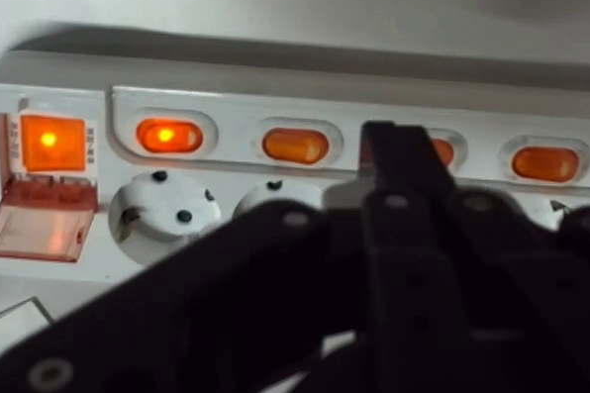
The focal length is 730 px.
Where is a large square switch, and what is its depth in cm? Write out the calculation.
Position in the image: (54, 144)
Edge pixels: (20, 144), (87, 144)
Apparent span = 87 − 20 = 67 px
Real span ≈ 2.3 cm
Depth = focal length × real span ÷ apparent span = 730 × 2.3 ÷ 67 = 25.1 cm
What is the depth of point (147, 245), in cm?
26.6
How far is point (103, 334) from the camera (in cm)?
9.2
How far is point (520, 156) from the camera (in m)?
0.24
